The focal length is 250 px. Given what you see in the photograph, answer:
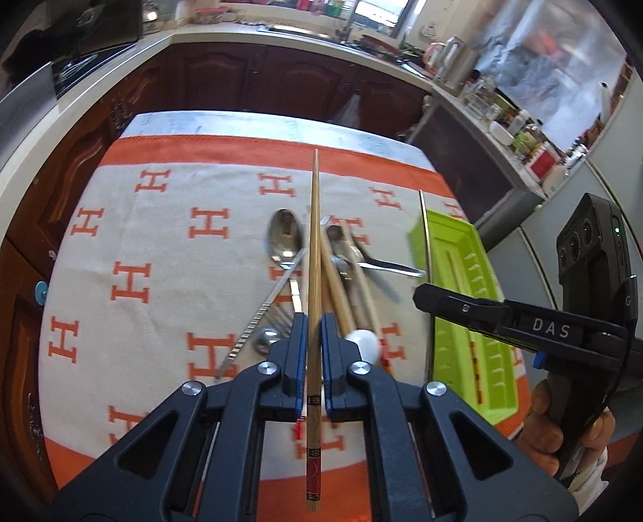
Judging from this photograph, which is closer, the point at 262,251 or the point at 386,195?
the point at 262,251

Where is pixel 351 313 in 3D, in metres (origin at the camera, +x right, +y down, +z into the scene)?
(0.038, 0.065, 0.251)

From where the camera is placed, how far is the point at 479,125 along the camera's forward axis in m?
0.676

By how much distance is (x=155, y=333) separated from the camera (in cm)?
18.4

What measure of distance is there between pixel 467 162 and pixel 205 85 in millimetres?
1005

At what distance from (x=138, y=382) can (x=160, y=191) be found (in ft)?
0.742

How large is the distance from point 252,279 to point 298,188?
0.151m

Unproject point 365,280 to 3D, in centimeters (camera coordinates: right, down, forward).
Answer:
(5.9, 3.3, 28.3)

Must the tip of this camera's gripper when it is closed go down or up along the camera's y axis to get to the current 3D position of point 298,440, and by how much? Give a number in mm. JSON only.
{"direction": "down", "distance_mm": 130}

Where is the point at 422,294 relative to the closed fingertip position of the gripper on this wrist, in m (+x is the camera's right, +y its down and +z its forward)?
(0.073, -0.006, 0.024)

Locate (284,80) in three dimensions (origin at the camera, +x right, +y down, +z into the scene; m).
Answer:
(-0.114, -0.642, 0.761)

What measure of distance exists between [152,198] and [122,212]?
0.143ft

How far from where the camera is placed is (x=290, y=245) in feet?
0.857

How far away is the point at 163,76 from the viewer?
570mm

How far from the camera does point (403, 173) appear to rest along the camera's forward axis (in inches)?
17.52

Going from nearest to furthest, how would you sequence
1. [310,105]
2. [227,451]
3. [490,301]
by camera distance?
[227,451]
[490,301]
[310,105]

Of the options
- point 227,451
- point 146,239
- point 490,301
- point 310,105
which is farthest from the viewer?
point 310,105

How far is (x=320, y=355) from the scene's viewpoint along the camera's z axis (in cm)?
11.2

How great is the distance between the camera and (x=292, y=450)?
16.3 cm

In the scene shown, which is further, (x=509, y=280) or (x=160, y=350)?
(x=509, y=280)

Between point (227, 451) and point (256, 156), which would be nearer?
point (227, 451)

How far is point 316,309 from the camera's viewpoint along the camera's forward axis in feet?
0.412

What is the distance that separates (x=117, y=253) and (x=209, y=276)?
115 millimetres

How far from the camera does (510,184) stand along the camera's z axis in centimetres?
57.7

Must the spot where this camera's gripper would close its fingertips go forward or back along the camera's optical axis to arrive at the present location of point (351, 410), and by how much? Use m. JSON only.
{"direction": "back", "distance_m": 0.066}

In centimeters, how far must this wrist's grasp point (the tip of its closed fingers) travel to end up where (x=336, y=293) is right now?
12.3

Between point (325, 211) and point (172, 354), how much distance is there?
248mm
